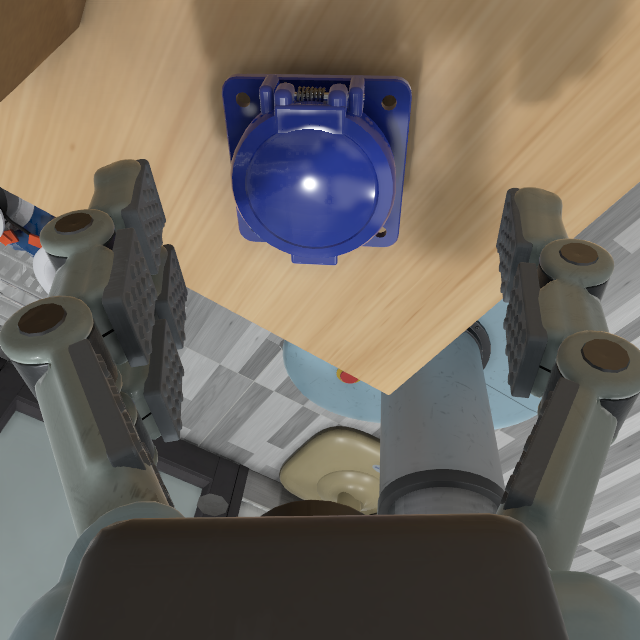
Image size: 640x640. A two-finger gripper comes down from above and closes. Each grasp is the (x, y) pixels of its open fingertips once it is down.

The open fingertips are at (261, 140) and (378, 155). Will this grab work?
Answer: No

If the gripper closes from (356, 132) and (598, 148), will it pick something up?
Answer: No

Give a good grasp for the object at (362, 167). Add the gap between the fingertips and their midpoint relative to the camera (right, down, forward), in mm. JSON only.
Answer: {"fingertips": [[207, 146], [436, 154]], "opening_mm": 79, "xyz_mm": [0, -59, 185]}

